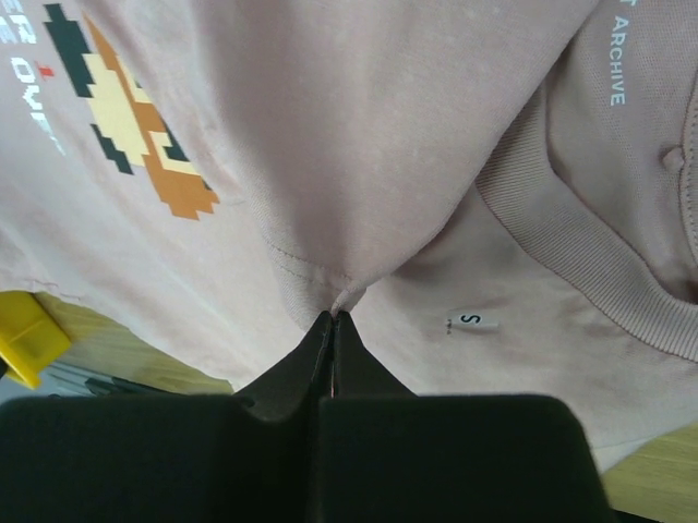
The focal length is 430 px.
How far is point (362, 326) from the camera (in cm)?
19.9
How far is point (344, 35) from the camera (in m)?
0.123
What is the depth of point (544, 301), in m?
0.149
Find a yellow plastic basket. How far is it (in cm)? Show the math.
Position in the image: (33, 340)
Endpoints: (35, 300), (35, 387)
Size in pixels = 387 - 300 = 87 px
True size: about 10.0 cm
Distance = focal length * true size / size in pixels = 430 * 10.0 / 87 = 49.4 cm
